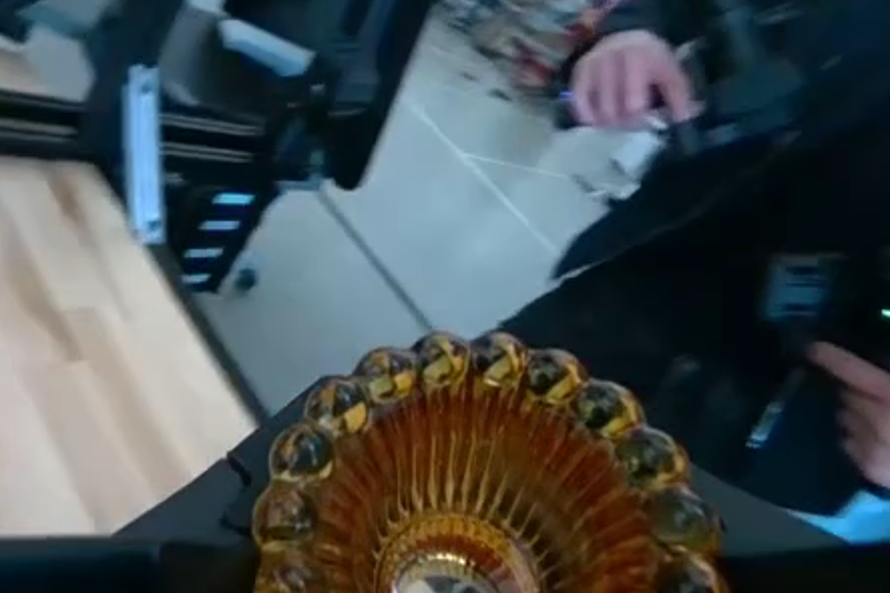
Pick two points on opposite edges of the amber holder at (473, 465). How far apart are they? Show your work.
Real size ~ 4.4 cm
Opposite edges: (266, 490), (690, 490)
Size in pixels = 690 - 266 = 424 px
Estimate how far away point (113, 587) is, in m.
0.035
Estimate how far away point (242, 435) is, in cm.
47.9
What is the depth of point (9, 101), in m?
0.600
